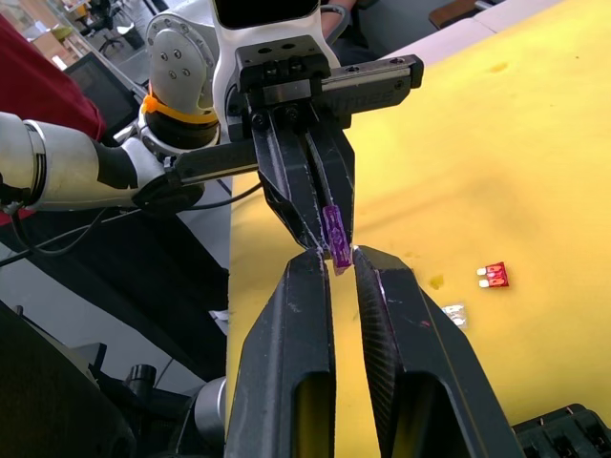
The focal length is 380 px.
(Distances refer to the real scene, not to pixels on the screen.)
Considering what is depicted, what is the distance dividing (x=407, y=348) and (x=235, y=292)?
31.1 centimetres

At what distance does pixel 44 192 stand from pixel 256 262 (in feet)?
0.61

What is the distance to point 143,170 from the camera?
31.5 centimetres

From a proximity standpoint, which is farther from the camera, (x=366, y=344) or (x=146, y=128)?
(x=146, y=128)

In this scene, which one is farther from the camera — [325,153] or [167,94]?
[167,94]

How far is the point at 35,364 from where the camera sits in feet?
0.70

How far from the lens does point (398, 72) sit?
0.508 feet

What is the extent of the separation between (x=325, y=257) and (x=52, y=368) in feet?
0.71

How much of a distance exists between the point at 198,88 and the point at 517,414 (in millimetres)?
276

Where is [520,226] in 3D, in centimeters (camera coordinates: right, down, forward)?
(16.1, -0.1, 27.9)

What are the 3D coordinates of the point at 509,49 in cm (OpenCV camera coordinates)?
(24.1, -21.4, 43.9)

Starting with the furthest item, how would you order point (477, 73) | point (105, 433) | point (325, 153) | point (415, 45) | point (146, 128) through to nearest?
1. point (415, 45)
2. point (477, 73)
3. point (146, 128)
4. point (105, 433)
5. point (325, 153)

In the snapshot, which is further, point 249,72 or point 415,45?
point 415,45

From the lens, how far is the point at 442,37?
0.56m

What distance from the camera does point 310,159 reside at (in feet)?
0.44

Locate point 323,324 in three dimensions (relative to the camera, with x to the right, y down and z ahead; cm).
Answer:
(0.3, 1.7, 6.5)

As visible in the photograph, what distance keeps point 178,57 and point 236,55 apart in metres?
0.10

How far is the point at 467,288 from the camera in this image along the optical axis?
0.870 feet

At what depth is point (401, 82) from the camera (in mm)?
159

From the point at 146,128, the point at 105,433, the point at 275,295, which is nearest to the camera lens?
the point at 275,295

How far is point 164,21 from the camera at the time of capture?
218 mm

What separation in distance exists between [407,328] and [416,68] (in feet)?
0.42

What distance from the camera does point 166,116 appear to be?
0.920ft
